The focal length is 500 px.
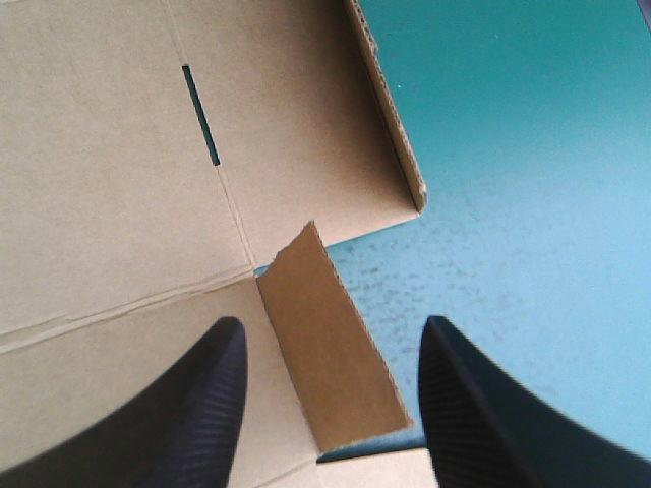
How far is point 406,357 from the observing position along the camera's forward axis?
0.925ft

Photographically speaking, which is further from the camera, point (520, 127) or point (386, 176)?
point (520, 127)

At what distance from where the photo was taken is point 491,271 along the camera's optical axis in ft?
1.02

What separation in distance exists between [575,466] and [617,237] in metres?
0.33

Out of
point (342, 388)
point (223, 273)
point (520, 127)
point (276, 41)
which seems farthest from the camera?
point (520, 127)

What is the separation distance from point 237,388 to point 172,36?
0.23 meters

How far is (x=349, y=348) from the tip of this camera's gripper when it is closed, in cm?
8.1

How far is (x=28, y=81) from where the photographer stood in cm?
24.8

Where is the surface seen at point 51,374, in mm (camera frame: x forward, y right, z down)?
(226, -122, 69)

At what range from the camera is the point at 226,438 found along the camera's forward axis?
102 mm

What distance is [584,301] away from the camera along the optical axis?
13.00 inches

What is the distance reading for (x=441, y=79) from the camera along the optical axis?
331mm

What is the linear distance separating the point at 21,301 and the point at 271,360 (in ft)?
0.39

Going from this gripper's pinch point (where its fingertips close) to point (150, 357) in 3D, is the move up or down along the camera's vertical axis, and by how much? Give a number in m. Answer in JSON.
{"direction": "down", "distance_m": 0.033}

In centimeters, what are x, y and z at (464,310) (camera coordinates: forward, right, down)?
(30.0, 8.3, 5.4)

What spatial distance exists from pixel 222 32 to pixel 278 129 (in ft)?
0.21

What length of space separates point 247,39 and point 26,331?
0.19 metres

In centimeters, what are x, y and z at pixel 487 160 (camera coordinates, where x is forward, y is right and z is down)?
(32.9, 10.6, -3.9)

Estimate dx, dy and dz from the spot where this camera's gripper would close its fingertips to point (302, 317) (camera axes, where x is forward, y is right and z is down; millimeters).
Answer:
(106, -11, 12)

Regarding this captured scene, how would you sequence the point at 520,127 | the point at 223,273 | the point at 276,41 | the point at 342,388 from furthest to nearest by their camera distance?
the point at 520,127 → the point at 276,41 → the point at 223,273 → the point at 342,388

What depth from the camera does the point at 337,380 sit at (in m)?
0.22

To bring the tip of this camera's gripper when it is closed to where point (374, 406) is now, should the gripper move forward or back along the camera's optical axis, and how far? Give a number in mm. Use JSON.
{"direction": "forward", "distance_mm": 75}

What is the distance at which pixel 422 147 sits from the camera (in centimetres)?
31.5

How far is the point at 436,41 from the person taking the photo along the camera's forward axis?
1.101 ft

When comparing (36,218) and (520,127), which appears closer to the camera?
(36,218)

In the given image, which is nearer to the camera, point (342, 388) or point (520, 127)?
point (342, 388)

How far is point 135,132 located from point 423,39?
0.19m
